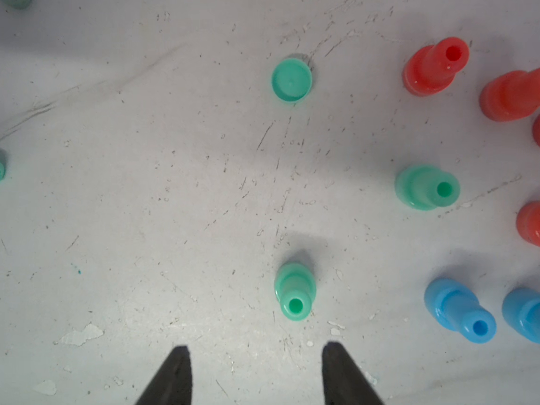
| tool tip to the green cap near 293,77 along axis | 15.3 cm |
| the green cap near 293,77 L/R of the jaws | right |
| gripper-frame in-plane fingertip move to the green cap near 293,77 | 2.4 cm right, then 5.2 cm up |
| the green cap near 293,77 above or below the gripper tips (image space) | above |
